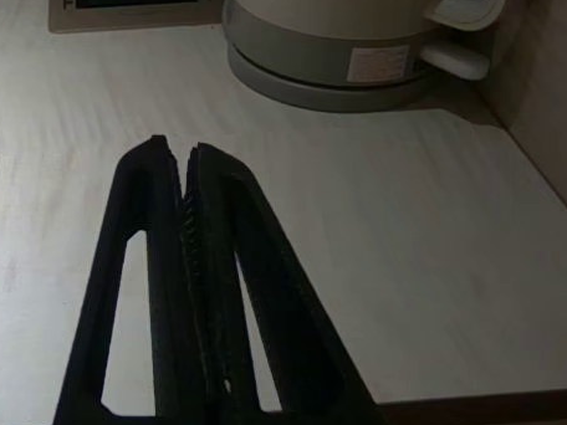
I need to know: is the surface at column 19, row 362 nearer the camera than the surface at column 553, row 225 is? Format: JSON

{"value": true}

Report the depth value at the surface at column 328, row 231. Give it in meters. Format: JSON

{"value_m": 0.43}

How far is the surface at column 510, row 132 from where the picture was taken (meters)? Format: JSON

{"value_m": 0.50}

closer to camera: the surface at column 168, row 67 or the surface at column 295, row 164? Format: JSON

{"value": "surface at column 295, row 164"}

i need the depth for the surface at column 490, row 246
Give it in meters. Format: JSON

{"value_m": 0.43}

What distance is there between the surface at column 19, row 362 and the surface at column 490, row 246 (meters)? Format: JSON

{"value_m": 0.24}

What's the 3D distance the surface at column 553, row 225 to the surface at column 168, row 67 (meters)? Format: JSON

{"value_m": 0.26}

